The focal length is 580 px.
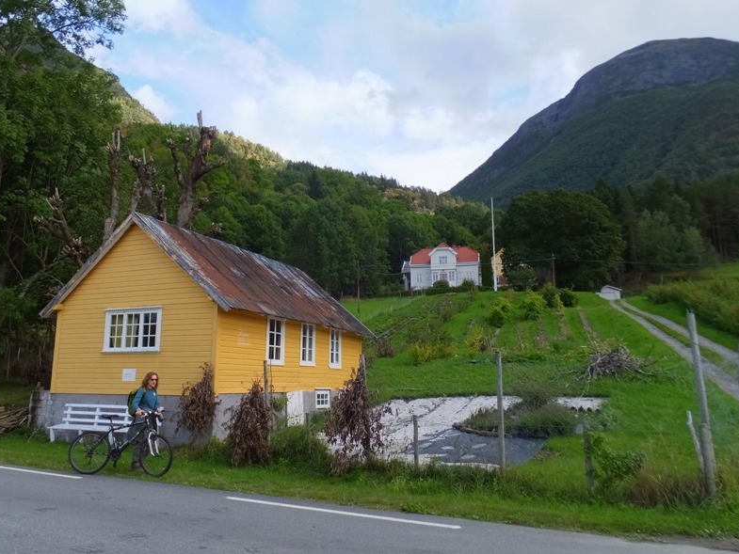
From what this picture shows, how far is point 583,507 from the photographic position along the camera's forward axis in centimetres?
791

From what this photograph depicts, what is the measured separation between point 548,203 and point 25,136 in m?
59.3

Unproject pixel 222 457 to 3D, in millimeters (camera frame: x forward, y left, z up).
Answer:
(11841, 2987, -3677)

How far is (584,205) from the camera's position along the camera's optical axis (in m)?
67.1

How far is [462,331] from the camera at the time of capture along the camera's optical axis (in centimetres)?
4226

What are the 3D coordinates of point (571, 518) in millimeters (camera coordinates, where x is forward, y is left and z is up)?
(7400, -2572, -3074)

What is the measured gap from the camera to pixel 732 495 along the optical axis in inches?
295

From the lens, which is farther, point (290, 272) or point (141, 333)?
point (290, 272)

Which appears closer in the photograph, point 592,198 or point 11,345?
point 11,345

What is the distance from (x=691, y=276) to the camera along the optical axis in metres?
61.4

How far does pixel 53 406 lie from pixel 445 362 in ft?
63.3

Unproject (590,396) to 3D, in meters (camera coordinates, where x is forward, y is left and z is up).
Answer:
(19.16, -7.28, -3.93)

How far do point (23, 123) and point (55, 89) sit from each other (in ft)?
8.00

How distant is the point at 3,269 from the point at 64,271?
9.95 ft

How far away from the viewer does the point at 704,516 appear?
7.23m

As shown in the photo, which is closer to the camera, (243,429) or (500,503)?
(500,503)

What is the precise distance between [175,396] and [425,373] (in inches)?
594

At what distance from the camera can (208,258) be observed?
17012mm

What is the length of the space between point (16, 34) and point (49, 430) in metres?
17.6

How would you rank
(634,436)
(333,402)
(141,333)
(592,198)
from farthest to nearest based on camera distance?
1. (592,198)
2. (141,333)
3. (634,436)
4. (333,402)

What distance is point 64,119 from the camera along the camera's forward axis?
23600 millimetres

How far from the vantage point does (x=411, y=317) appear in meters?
50.6

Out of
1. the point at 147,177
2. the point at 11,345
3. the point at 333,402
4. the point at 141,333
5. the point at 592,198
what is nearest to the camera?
the point at 333,402
